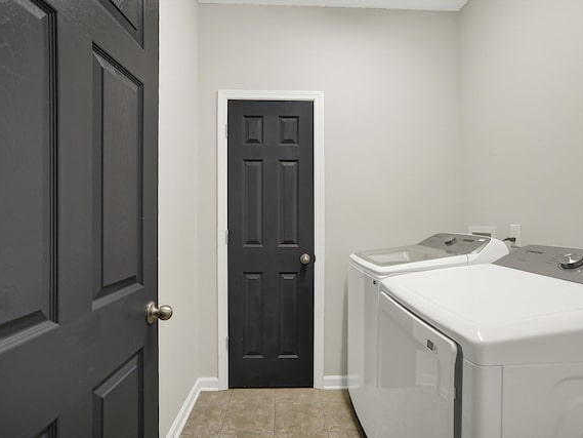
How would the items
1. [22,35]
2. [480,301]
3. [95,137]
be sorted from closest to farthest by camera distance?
[22,35] → [95,137] → [480,301]

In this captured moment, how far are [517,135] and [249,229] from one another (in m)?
1.70

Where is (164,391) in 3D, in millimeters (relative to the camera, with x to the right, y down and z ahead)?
(-640, 868, 1646)

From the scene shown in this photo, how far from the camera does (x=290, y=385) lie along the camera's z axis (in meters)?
2.29

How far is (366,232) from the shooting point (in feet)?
7.68

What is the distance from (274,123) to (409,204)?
1.13m

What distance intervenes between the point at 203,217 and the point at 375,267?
1263mm

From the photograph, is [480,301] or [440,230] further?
[440,230]

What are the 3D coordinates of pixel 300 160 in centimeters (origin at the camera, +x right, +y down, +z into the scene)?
(7, -41, 230)

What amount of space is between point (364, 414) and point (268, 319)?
86cm

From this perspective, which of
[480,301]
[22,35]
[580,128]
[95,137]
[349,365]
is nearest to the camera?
[22,35]

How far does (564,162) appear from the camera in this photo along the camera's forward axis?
1.48 m

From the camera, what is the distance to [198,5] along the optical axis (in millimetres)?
2273

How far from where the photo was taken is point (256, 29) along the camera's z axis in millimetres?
2293

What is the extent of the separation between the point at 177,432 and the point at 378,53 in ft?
8.95

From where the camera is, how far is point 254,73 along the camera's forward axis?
2.30m

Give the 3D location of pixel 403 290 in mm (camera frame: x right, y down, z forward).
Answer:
(378, 243, 1103)

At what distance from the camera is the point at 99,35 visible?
0.69 metres

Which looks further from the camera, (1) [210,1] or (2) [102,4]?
(1) [210,1]

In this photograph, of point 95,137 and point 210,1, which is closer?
point 95,137

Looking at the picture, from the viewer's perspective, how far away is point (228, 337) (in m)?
2.29

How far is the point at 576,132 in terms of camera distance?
142 centimetres

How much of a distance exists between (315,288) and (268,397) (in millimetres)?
777
